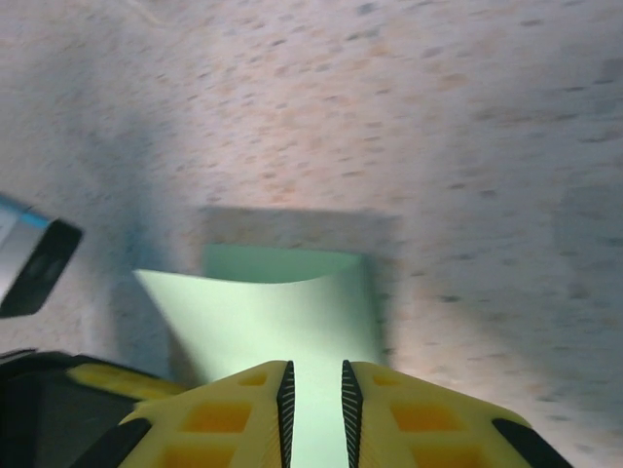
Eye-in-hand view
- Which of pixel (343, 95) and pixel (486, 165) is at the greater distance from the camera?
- Farther: pixel (343, 95)
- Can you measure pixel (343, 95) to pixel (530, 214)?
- 7.0 centimetres
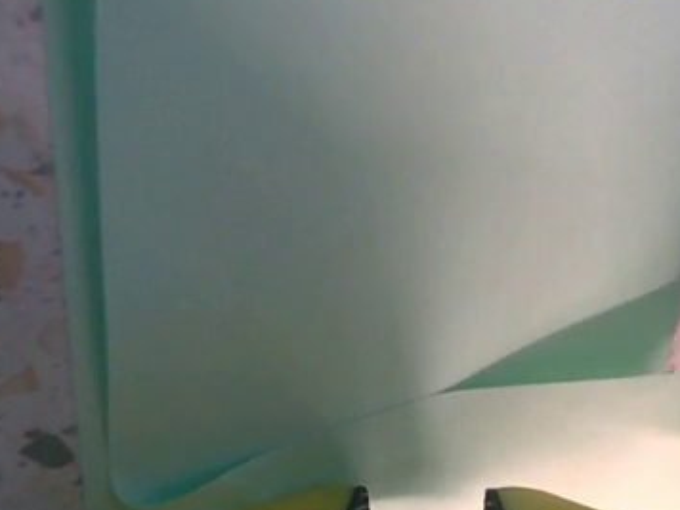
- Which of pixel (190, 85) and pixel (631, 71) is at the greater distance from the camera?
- Farther: pixel (631, 71)
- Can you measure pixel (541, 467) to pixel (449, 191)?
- 5.3 centimetres
